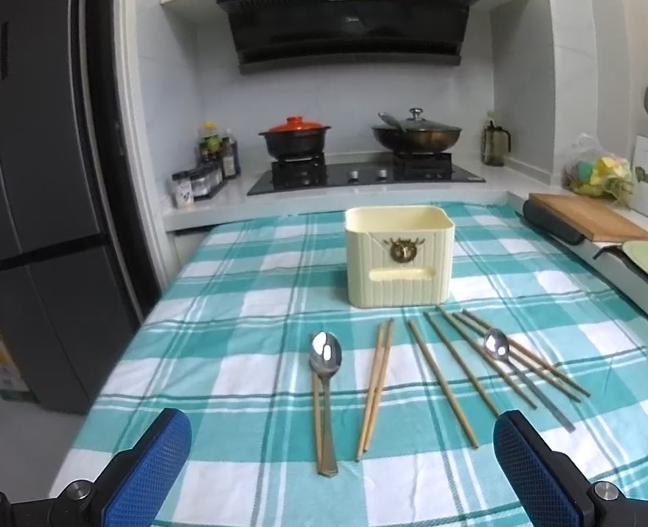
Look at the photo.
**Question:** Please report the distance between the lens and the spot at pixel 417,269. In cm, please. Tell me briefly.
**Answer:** The estimated depth of the spot at pixel 417,269 from the camera is 51.9 centimetres.

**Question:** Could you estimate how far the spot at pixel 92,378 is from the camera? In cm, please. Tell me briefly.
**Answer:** Along the camera's viewing axis, the spot at pixel 92,378 is 118.4 centimetres out.

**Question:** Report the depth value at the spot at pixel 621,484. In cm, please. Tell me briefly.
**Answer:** The camera sees the spot at pixel 621,484 at a depth of 20.7 centimetres.

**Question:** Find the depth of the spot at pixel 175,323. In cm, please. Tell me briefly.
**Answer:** The estimated depth of the spot at pixel 175,323 from the camera is 55.9 centimetres.

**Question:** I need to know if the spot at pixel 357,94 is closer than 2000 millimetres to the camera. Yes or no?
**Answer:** yes

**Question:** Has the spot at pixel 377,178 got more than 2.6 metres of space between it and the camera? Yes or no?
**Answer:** no

